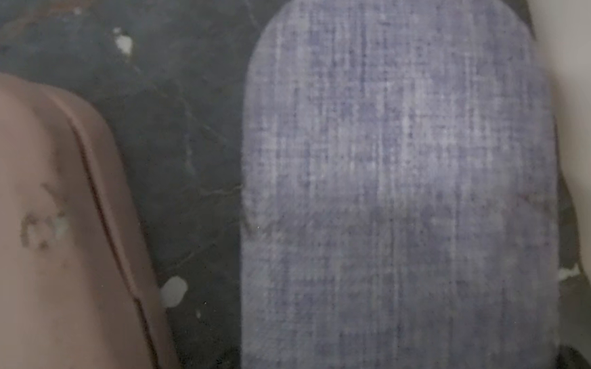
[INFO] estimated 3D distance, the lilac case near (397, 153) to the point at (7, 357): 0.069 meters.
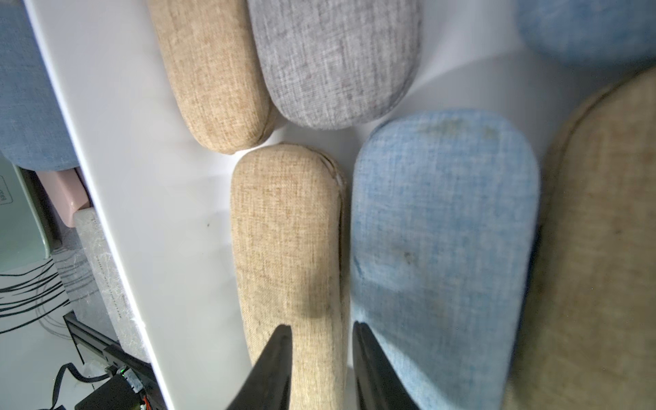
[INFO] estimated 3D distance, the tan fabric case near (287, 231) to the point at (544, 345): 0.091 meters.
